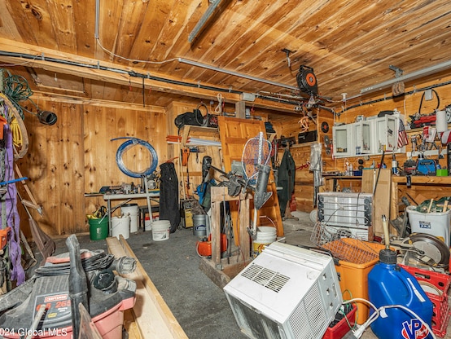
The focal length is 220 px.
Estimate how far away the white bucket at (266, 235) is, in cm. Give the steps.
Edges: (253, 239), (276, 239)
True span ≈ 24.1 cm
Apparent span = 276 − 253 = 23 px
Depth = focal length × true span / apparent span = 220 × 24.1 / 23 = 230.5 cm
